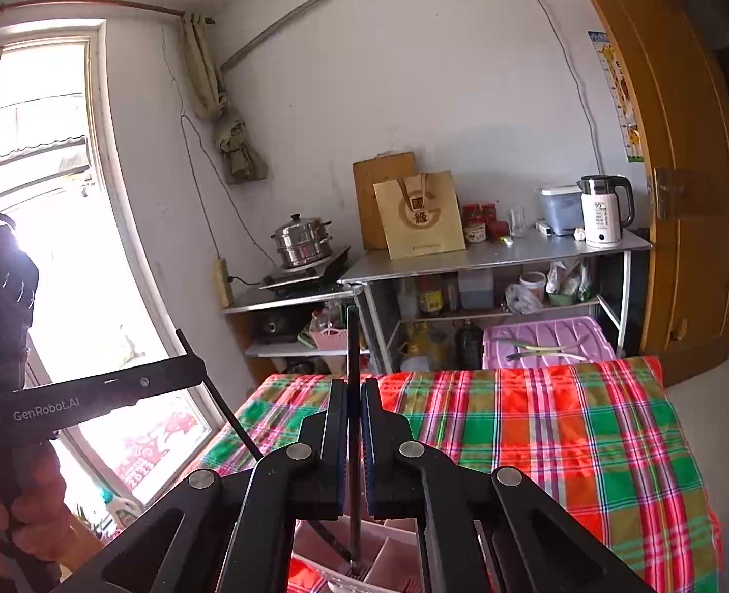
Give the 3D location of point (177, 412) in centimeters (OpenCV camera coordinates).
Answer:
(-128.5, 78.9, 177.8)

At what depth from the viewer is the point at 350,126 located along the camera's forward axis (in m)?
1.386

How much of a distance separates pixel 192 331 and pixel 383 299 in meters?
0.867

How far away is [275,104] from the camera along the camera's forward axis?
1421 mm

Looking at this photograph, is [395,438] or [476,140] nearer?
[395,438]

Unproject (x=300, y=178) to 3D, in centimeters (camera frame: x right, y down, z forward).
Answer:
(-33.3, -62.8, 155.7)

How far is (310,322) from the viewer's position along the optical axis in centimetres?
146.1

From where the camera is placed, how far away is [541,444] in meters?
0.331

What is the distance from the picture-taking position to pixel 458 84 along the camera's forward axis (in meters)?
1.154

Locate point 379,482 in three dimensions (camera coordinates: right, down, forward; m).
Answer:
(0.004, 0.045, 0.066)

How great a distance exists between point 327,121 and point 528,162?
98.9 cm

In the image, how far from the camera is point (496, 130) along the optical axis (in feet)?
3.894

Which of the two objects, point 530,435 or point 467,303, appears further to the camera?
point 467,303

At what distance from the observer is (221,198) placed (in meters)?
1.432

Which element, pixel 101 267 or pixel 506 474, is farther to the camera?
pixel 101 267

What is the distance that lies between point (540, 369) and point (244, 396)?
1444 millimetres

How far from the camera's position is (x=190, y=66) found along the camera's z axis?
1122 mm

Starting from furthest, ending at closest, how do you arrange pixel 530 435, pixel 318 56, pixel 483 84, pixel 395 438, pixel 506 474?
pixel 318 56 → pixel 483 84 → pixel 530 435 → pixel 395 438 → pixel 506 474

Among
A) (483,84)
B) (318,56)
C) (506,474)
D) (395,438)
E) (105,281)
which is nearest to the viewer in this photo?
(506,474)

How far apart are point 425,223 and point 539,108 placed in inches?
31.88

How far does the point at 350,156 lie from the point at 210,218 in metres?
0.754

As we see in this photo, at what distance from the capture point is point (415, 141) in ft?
4.359

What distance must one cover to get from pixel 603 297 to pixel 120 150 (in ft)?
7.238
